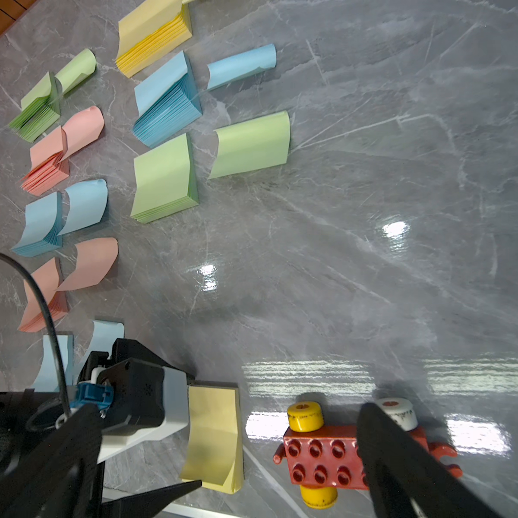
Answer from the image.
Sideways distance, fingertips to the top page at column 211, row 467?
left: 0.7 inches
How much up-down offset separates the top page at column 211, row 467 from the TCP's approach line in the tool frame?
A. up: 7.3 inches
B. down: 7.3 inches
B
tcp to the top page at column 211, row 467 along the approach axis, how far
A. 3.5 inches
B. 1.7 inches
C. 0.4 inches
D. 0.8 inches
A
